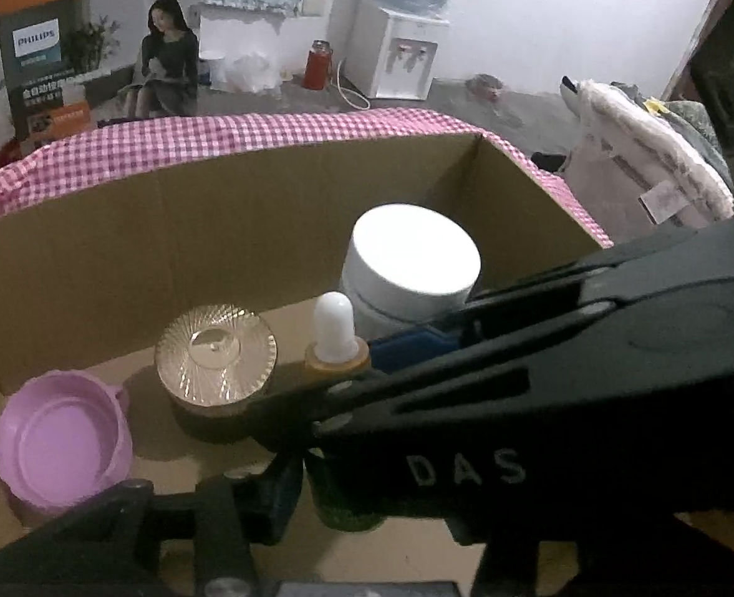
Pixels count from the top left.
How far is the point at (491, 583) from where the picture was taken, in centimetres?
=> 6.0 centimetres.
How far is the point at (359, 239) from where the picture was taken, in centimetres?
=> 18.7 centimetres.
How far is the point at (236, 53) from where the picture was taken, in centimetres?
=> 163.2 centimetres.
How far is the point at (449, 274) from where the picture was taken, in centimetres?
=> 18.4 centimetres.
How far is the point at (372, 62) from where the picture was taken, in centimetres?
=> 165.8 centimetres.
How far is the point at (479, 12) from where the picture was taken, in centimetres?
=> 178.9 centimetres.
